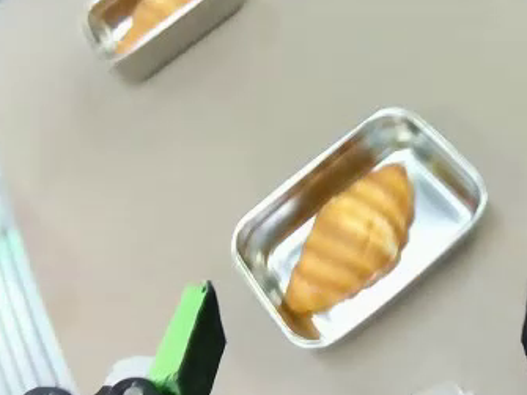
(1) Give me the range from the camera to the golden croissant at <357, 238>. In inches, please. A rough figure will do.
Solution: Somewhere near 17 in.
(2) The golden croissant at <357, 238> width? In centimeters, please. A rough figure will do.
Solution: It's about 7 cm across.
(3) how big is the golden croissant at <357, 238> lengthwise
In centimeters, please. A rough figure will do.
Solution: Approximately 12 cm.
